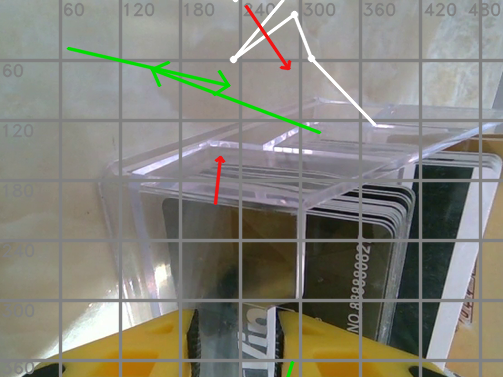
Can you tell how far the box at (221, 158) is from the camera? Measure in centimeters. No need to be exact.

10 centimetres.

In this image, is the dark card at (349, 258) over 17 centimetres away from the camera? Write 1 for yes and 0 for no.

0

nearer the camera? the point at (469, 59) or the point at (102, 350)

The point at (102, 350).

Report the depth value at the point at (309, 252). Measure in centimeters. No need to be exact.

8 centimetres.

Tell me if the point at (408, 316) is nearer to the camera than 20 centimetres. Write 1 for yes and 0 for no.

1

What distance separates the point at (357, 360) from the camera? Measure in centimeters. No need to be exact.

7 centimetres.

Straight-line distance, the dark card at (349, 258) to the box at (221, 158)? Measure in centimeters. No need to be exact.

5 centimetres.

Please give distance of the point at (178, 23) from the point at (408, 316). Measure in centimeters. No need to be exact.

10 centimetres.

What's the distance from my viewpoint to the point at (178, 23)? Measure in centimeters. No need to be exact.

9 centimetres.

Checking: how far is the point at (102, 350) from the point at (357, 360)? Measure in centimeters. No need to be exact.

5 centimetres.

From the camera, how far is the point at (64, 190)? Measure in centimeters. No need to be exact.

8 centimetres.

